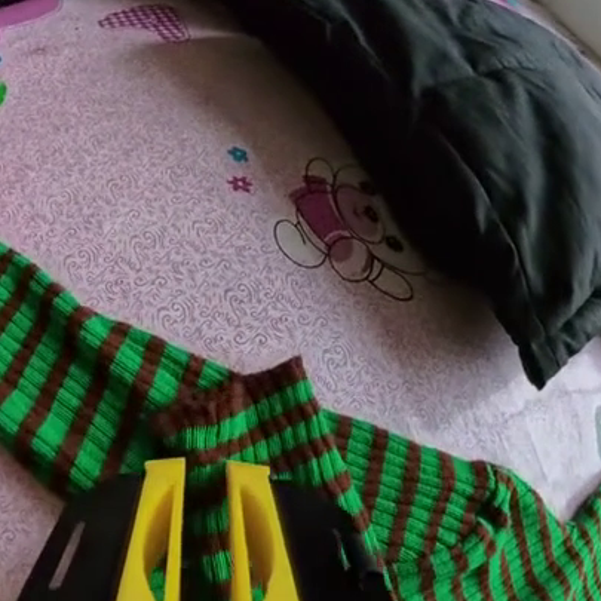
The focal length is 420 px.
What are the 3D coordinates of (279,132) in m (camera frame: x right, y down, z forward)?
(-0.010, -0.125, 0.313)

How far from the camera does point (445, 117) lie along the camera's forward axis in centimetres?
25.0

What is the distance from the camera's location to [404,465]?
20.1cm

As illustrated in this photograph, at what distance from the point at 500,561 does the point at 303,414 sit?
151mm

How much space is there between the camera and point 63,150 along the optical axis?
0.249 m

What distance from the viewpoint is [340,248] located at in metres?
0.270

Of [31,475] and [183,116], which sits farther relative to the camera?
[183,116]

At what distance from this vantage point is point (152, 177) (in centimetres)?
25.5

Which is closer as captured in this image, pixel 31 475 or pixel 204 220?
pixel 31 475

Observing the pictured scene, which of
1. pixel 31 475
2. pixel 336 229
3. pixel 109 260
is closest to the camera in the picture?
pixel 31 475

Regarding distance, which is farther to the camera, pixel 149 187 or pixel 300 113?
pixel 300 113

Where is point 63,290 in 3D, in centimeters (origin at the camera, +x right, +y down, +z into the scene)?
(-10.9, -1.1, 18.0)

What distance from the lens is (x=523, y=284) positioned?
0.222 metres

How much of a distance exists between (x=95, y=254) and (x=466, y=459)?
0.786 feet

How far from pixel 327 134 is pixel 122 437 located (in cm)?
27.0

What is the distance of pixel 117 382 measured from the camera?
0.169 metres

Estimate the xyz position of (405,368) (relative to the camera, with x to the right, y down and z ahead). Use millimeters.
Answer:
(61, 36, 242)

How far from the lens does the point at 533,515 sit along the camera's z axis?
214 millimetres

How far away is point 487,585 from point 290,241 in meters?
0.228

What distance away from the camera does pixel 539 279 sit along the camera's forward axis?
0.224 meters

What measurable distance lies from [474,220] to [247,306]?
132 millimetres

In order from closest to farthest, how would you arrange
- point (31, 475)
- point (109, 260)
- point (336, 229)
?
point (31, 475)
point (109, 260)
point (336, 229)

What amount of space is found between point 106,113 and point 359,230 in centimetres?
19.1
